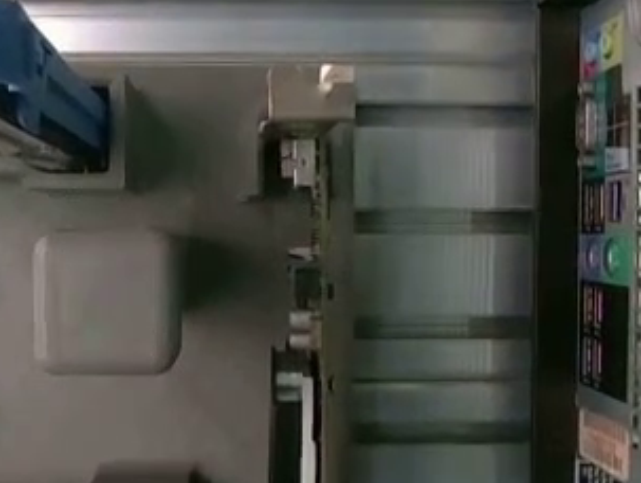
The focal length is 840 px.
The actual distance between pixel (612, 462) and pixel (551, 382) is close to 3.7 cm.
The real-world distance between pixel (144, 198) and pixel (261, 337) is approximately 6.6 cm.
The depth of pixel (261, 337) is 30.5 cm.
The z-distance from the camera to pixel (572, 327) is 30.5 cm.
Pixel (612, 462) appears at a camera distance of 27.8 cm.
